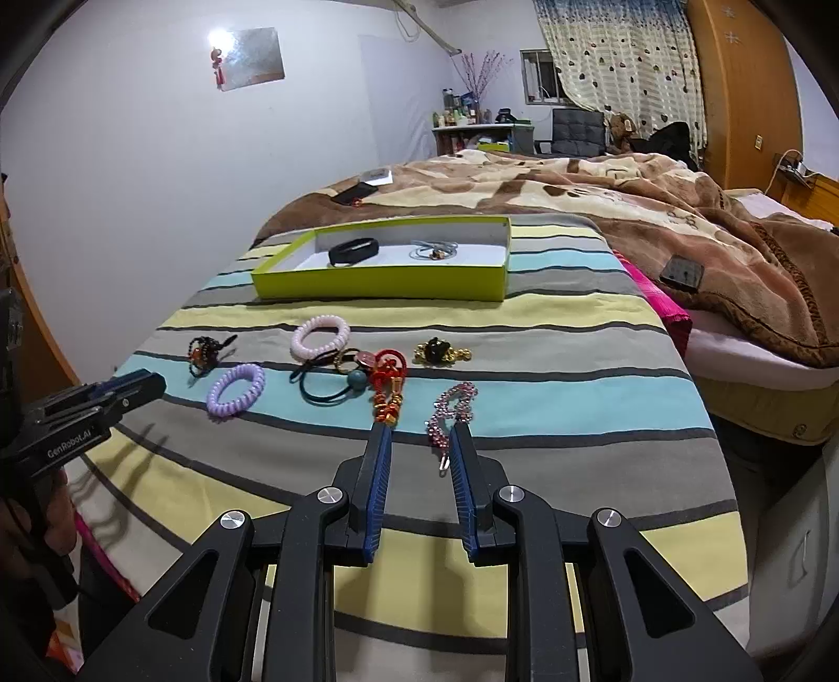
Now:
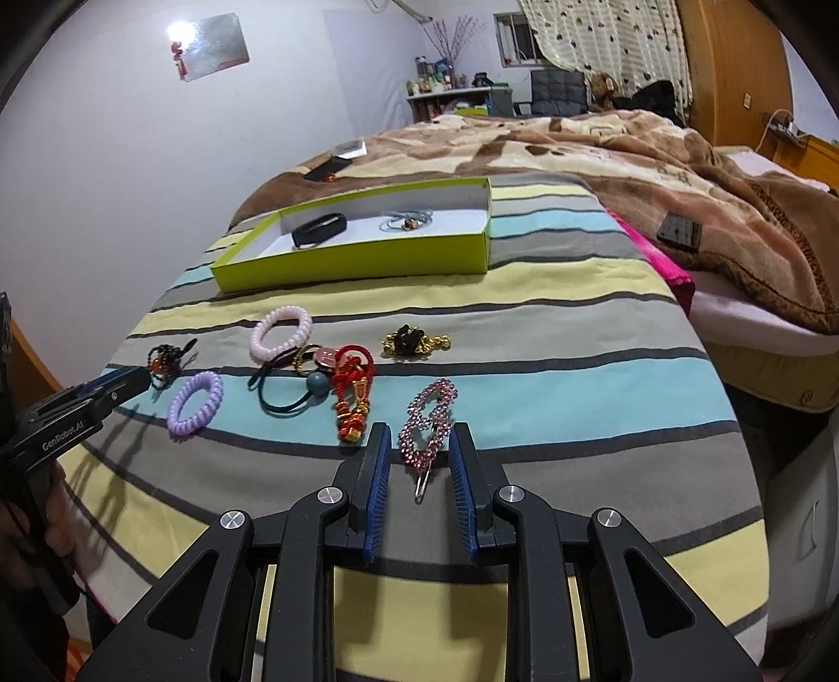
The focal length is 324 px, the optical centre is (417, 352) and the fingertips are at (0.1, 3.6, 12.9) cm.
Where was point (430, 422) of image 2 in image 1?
[454, 412]
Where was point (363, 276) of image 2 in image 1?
[394, 296]
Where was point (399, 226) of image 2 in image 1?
[428, 255]
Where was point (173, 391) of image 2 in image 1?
[212, 378]
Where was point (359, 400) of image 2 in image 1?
[395, 394]
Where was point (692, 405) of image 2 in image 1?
[673, 413]
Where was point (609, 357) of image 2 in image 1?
[603, 372]
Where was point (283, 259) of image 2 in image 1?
[320, 274]
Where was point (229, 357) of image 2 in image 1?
[269, 353]
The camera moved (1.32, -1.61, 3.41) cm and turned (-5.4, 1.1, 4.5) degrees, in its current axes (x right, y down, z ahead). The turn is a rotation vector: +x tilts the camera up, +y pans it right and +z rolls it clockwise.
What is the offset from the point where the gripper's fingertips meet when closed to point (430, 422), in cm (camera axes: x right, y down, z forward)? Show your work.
Same point in image 1: (454, 412)
Lens distortion: small
With the camera's turn undone = (454, 412) rotated by (5.4, -1.1, -4.5) degrees = (451, 378)
Shift in y = 378 - 422 = -44 px
Pixels from centre = 378 - 352 = 26 px
Depth = (focal length * move down - pixels from centre * move ahead) / shift = (324 * (-1.61) - 26 * 3.41) / (-44) = (-521.64 - 88.66) / (-44) = -610.3 / (-44) = 13.9 cm
Right of the camera = (x - centre x) * depth / focal length = (430 - 417) * 13.9 / 324 = 0.6 cm
Down from the camera = (y - centre y) * depth / focal length = (422 - 352) * 13.9 / 324 = 3.0 cm
From the fingertips = (right, down, depth) - fingertips = (0.6, 3.0, 13.9) - (0.1, 3.6, 12.9) = (0.5, -0.6, 1.0) cm
Between the fingers? maybe
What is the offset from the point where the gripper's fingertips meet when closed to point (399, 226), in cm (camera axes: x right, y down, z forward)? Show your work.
Same point in image 1: (428, 255)
Lens distortion: too large to triangulate
Estimated depth ~ 31.6 cm
Right of the camera ~ -1.8 cm
Down from the camera ~ -13.0 cm
From the fingertips = (right, down, depth) - fingertips = (-1.8, -13.0, 31.6) - (0.1, 3.6, 12.9) = (-1.9, -16.6, 18.7) cm
Between the fingers? no
